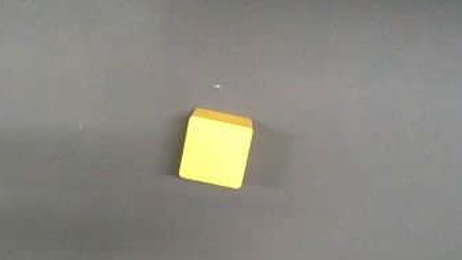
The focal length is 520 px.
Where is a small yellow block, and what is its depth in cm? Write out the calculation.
Position in the image: (217, 139)
Edges: (184, 142), (248, 154)
Size in pixels = sqrt((248 - 184)**2 + (154 - 142)**2) = 65 px
True size ~ 5.0 cm
Depth = focal length * true size / size in pixels = 520 * 5.0 / 65 = 40.0 cm
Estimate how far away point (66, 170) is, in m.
0.463
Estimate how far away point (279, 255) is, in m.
0.474
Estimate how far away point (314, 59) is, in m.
0.440
